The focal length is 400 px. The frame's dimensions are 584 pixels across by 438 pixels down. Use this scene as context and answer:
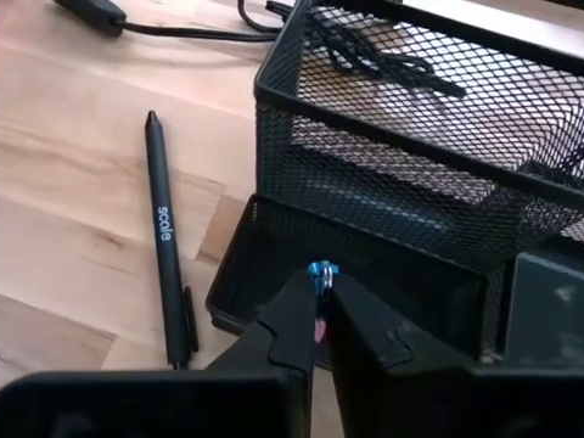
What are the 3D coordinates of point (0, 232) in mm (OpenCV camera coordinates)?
(-143, 7, 191)

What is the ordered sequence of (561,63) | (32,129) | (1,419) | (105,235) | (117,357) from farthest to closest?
(32,129) > (105,235) > (117,357) > (561,63) > (1,419)

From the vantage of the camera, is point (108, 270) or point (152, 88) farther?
point (152, 88)

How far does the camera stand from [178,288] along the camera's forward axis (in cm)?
18.2

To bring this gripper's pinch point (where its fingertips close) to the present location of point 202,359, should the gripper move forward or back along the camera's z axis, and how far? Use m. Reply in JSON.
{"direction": "forward", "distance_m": 0.067}

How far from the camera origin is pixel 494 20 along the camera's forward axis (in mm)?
301

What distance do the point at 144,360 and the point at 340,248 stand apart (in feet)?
0.34

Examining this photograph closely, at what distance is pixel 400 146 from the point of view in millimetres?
118

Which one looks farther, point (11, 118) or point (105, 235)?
point (11, 118)

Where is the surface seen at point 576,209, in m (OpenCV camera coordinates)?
(0.080, -0.003, 0.113)

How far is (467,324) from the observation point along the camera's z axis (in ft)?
0.63

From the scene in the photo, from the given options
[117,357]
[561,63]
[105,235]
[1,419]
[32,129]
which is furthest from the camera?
[32,129]

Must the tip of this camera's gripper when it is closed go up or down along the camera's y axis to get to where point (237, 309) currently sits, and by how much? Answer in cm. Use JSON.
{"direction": "down", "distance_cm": 2.3}

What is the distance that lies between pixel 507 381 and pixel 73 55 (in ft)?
0.95

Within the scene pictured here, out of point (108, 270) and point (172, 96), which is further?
point (172, 96)

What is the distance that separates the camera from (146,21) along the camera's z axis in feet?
0.88

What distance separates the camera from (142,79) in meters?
0.24

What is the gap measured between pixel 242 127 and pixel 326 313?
16.6 cm

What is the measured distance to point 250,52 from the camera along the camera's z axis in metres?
0.26

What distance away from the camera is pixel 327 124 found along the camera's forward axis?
118mm

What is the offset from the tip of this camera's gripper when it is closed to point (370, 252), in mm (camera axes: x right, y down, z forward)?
(31, -2, 94)

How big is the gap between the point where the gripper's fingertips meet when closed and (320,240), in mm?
95

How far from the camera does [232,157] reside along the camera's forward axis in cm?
22.3

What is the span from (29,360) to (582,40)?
1.326 feet

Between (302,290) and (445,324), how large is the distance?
0.409 feet

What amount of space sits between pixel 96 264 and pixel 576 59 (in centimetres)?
20.8

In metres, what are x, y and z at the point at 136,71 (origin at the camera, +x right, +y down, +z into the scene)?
(-0.097, -0.092, 0.246)
